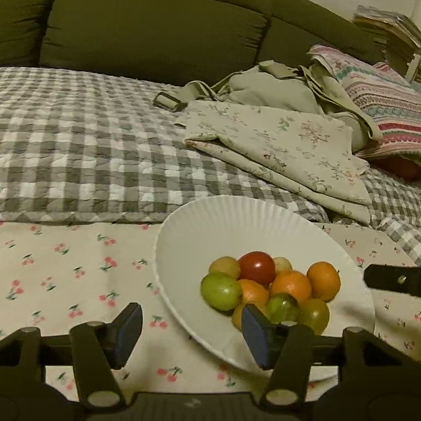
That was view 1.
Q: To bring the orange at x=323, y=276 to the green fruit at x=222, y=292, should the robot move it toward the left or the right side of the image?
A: Left
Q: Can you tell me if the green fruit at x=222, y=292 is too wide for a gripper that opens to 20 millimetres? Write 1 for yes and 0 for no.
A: 1
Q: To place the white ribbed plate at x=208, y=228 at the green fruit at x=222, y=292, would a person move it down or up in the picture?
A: Down
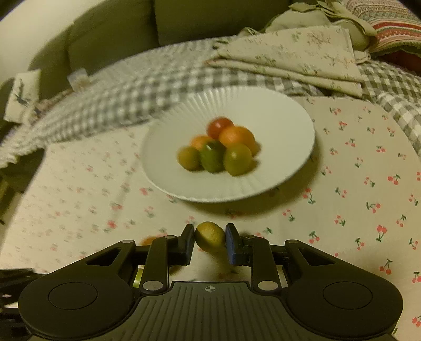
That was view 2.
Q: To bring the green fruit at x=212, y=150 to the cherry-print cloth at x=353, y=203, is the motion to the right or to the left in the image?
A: Right
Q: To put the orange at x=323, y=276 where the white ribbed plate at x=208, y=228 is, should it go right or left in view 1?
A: Left
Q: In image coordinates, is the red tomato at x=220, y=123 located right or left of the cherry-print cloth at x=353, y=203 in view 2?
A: Left
